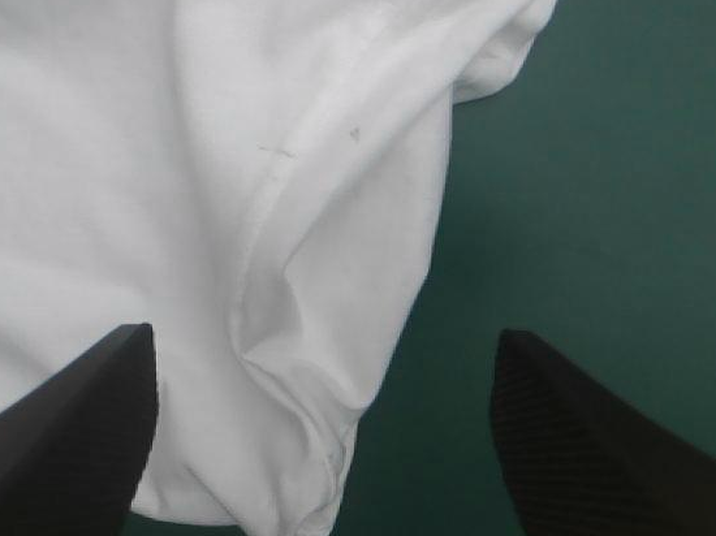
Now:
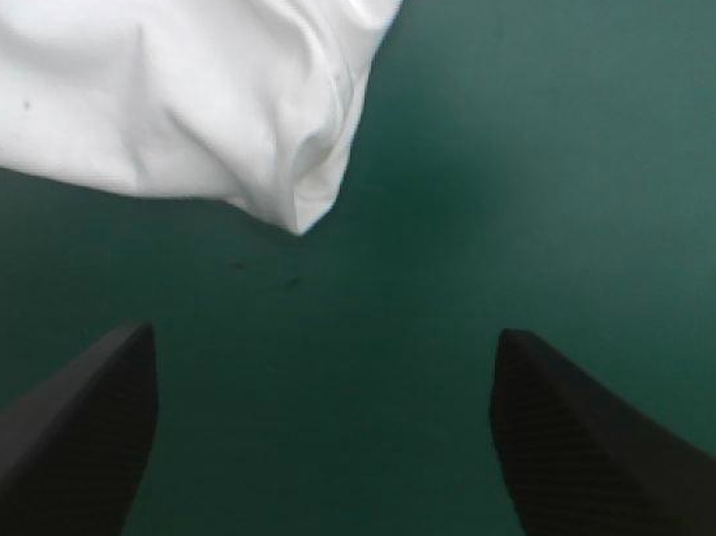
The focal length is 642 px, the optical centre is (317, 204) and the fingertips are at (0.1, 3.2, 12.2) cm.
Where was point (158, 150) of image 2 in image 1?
[177, 489]
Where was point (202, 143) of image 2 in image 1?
[216, 497]
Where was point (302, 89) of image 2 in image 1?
[301, 469]
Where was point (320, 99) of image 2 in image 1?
[316, 480]
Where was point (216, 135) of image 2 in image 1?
[228, 497]
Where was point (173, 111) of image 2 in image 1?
[192, 468]
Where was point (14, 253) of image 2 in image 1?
out of view
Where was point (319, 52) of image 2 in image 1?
[315, 438]
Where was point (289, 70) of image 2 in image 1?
[290, 447]
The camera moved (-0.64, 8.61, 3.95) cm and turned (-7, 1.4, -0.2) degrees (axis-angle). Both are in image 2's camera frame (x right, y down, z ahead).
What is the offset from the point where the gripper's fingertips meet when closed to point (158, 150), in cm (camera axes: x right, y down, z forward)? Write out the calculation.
In image 1: (177, 489)
Lens distortion: small
Without the rotation = (177, 489) rotated by (7, -1.4, 0.2) degrees = (166, 400)
Shift in y = 400 - 150 = 250 px
Pixels from centre = 400 - 204 = 196 px
Depth = (focal length × move down - pixels from centre × move ahead) / shift = (642 × 8.61 - 196 × 3.95) / 250 = (5527.62 - 774.2) / 250 = 4753.42 / 250 = 19.0 cm
Right of the camera = (x - centre x) × depth / focal length = (158 - 317) × 19.0 / 642 = -4.7 cm
Down from the camera = (y - centre y) × depth / focal length = (150 - 204) × 19.0 / 642 = -1.6 cm
From the fingertips = (right, down, depth) - fingertips = (-4.7, -1.6, 19.0) - (0.1, 3.2, 12.2) = (-4.8, -4.8, 6.8) cm
Between the fingers? no
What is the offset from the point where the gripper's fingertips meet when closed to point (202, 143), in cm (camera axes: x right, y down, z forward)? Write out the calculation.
In image 1: (216, 497)
Lens distortion: small
Without the rotation = (216, 497) rotated by (7, -1.4, 0.2) degrees = (204, 407)
Shift in y = 407 - 143 = 264 px
Pixels from centre = 407 - 204 = 203 px
Depth = (focal length × move down - pixels from centre × move ahead) / shift = (642 × 8.61 - 203 × 3.95) / 264 = (5527.62 - 801.85) / 264 = 4725.77 / 264 = 17.9 cm
Right of the camera = (x - centre x) × depth / focal length = (202 - 317) × 17.9 / 642 = -3.2 cm
Down from the camera = (y - centre y) × depth / focal length = (143 - 204) × 17.9 / 642 = -1.7 cm
From the fingertips = (right, down, depth) - fingertips = (-3.2, -1.7, 17.9) - (0.1, 3.2, 12.2) = (-3.3, -4.9, 5.7) cm
Between the fingers? no
